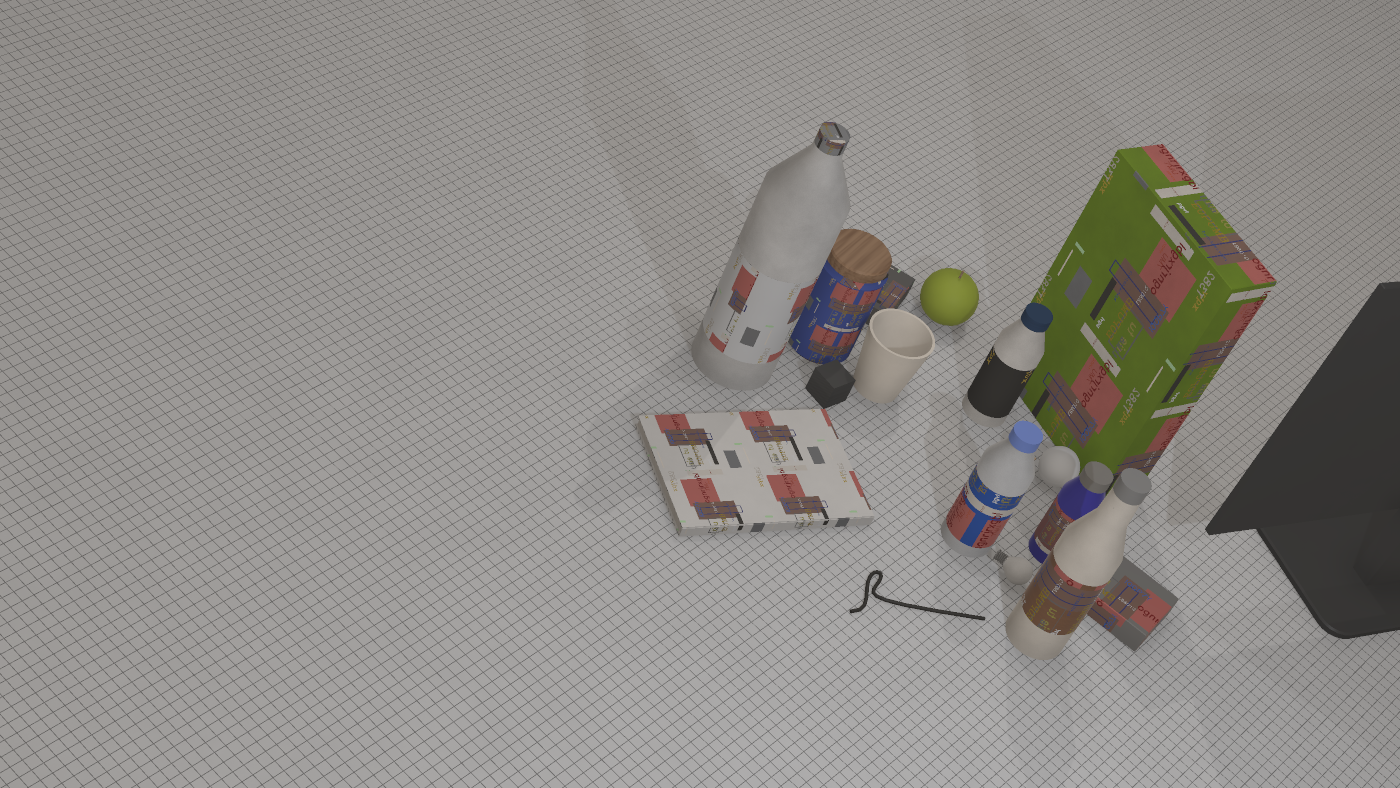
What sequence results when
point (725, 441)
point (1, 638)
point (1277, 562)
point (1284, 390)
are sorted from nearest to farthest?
point (1, 638) → point (725, 441) → point (1277, 562) → point (1284, 390)

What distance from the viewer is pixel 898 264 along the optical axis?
2.569 meters

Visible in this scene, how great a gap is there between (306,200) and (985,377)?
2.356 feet

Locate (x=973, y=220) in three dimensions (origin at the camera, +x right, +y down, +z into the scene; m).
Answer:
(0.315, -0.200, 2.667)

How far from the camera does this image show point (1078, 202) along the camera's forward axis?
2755mm

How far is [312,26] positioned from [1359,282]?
4.226 ft

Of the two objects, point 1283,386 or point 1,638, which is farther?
point 1283,386

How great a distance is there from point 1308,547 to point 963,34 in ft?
2.772

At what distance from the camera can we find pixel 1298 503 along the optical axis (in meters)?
2.280

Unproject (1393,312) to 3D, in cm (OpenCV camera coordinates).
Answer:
(61.8, -7.3, 206.4)

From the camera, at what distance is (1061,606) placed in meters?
2.166

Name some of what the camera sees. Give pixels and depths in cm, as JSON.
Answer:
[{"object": "jar", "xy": [842, 297], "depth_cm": 234.1}, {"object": "cup", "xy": [891, 354], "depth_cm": 234.1}]

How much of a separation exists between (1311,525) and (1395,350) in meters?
0.390

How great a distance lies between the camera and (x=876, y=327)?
2390 millimetres

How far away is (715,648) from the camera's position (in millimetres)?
2105

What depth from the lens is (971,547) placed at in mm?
2276

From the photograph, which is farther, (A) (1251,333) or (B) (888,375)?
(A) (1251,333)

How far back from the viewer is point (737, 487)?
223.6 cm
